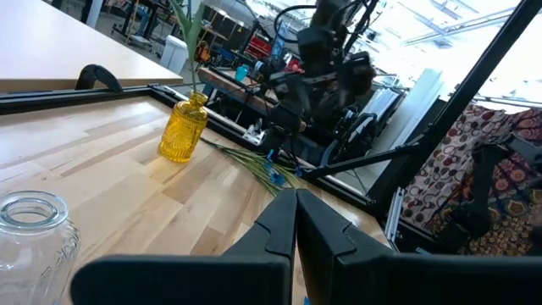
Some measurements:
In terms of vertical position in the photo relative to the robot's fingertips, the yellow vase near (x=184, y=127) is further up.
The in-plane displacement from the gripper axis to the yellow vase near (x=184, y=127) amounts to 17.0 cm to the left and 6.6 cm down.
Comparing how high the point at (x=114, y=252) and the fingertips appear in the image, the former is lower.
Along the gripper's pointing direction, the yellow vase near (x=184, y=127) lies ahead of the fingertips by 38.0 cm.
